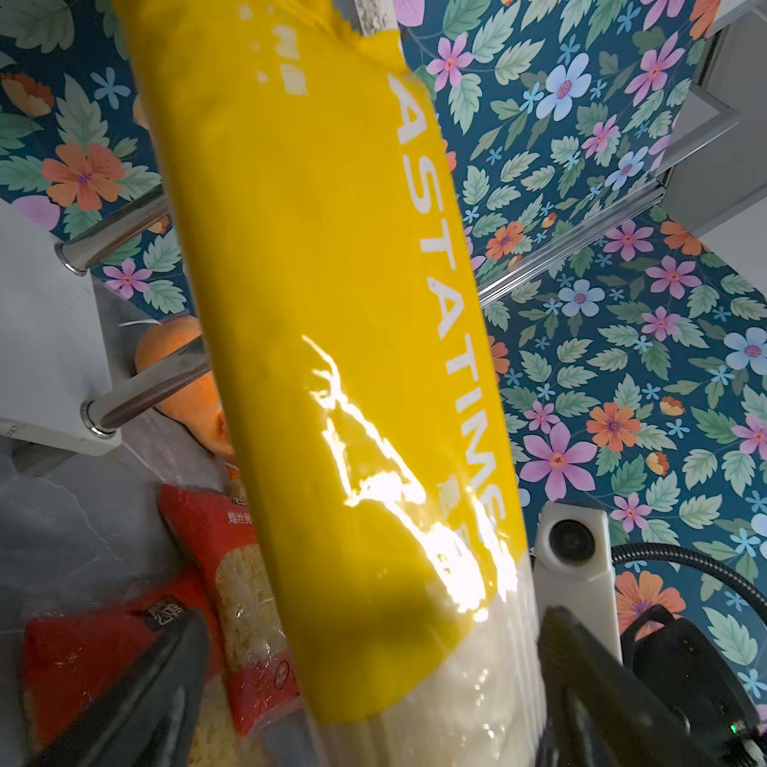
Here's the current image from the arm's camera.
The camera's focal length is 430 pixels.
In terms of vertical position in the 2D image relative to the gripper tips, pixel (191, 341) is further up.
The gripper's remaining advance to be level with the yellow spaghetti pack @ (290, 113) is 5.5 centimetres.
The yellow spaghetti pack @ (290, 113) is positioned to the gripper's left.
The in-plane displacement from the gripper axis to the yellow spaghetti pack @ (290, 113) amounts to 1.9 centimetres left and 9.7 centimetres up.
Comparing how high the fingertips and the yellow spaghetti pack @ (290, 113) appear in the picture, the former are lower.
